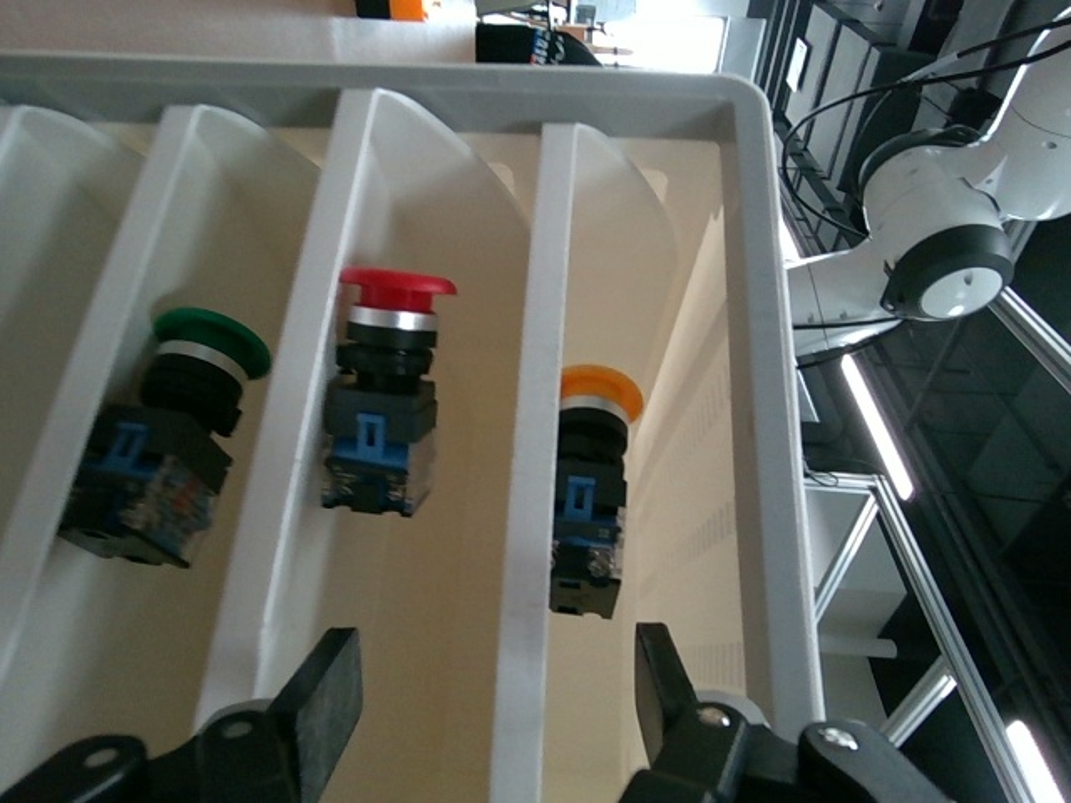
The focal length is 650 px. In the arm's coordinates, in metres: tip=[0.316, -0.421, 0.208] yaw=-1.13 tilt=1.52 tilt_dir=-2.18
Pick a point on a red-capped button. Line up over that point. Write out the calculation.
Red-capped button: pixel (384, 393)
Where the gripper would land: (500, 653)
Error right in the image ≈ 0.073 m, after correcting for the viewing angle (in raw pixels, the point is left of the landing spot)
Error up in the image ≈ -0.005 m, after correcting for the viewing angle (in raw pixels, the point is above the landing spot)
Image right, in the arm's axes = (cos(yaw), sin(yaw)) = (cos(-1.13), sin(-1.13)) = (0.427, -0.904)
Image up, in the arm's axes = (-sin(yaw), cos(yaw)) = (0.904, 0.427)
Move = error right × image right + error up × image up = 0.073 × (0.427, -0.904) + (-0.005) × (0.904, 0.427) = (0.027, -0.068) m
Goal = tip + move = (0.316, -0.421) + (0.027, -0.068) = (0.343, -0.489) m
Length of the move = √(0.027² + (-0.068)²) = 0.073 m
Lined up before the move (within 0.02 m)? 0.073 ≥ 0.02, so no
